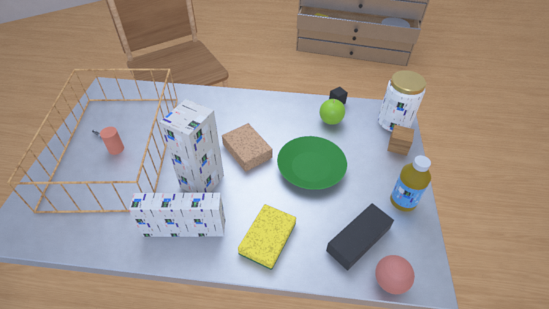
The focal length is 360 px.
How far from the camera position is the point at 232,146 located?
0.839m

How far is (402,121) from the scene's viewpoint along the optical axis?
2.900 ft

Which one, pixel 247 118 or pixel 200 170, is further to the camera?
pixel 247 118

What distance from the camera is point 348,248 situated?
2.199 ft

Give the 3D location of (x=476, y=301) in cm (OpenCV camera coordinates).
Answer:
(88.4, 64.6, 157.0)

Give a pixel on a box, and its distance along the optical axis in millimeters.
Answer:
[179,214], 658 millimeters

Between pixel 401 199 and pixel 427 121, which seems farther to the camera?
pixel 427 121

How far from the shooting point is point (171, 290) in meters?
1.590

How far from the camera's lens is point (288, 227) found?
71.0 cm

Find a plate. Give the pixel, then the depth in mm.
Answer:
(312,162), 847 mm

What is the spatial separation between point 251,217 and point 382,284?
11.22 inches

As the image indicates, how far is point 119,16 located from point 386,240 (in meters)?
1.690

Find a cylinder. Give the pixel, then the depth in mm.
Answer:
(112, 140), 831 mm

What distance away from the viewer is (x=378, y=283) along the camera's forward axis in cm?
63.4

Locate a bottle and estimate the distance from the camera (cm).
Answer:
(411, 184), 69.9 cm

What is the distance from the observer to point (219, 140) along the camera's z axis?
0.899m

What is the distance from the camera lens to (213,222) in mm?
680

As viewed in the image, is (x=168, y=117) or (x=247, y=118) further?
(x=247, y=118)

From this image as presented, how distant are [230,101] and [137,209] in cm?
44.7

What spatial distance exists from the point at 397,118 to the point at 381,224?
0.984ft

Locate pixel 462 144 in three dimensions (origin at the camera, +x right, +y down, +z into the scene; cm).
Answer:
(115.4, -5.8, 219.4)
